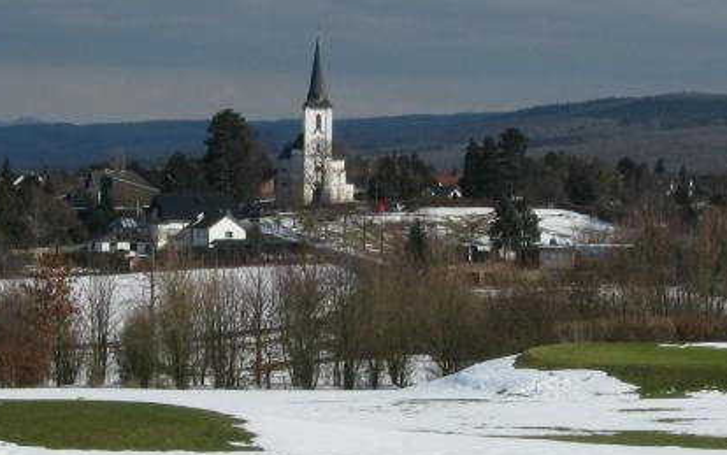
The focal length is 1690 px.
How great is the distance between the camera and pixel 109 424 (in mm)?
44156

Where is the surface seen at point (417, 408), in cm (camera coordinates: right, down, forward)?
(170, 577, 5419)

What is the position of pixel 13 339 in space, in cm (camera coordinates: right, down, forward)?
(-1607, 516, 7731)

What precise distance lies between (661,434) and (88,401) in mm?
16531

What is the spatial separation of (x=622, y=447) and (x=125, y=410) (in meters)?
14.3

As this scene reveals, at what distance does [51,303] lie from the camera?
7630cm

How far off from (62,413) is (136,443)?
5.06 m

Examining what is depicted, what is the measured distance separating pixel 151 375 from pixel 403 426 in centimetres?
3367

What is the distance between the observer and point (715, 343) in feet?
230

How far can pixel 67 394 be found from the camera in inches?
2140

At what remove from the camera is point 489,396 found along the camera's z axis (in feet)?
193

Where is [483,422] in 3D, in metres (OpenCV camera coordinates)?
(3.41, 5.54, 48.31)

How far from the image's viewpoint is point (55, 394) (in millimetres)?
54097

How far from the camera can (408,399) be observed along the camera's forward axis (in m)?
58.0

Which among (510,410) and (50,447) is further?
(510,410)

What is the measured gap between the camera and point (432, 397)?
58.4m

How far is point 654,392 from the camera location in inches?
2220

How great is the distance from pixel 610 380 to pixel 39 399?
64.5 ft

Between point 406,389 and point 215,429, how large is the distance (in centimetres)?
2013
